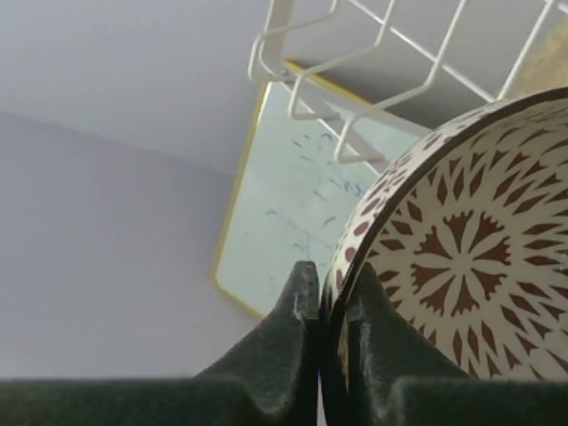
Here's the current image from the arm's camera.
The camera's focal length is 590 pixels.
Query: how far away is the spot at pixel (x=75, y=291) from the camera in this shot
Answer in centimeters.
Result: 69.4
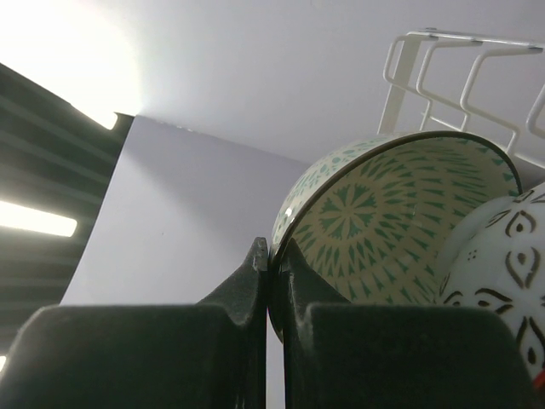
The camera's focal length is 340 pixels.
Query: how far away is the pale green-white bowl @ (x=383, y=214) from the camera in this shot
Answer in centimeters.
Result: 17.7
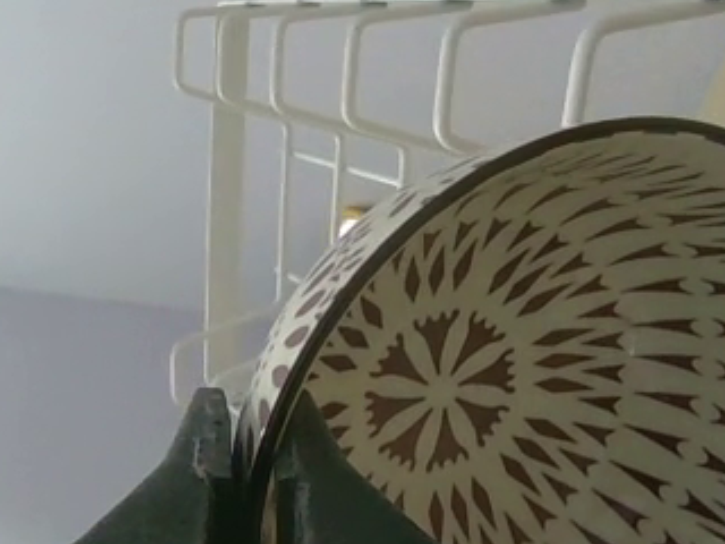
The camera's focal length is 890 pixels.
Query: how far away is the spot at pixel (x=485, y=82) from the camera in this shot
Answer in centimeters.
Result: 48.8
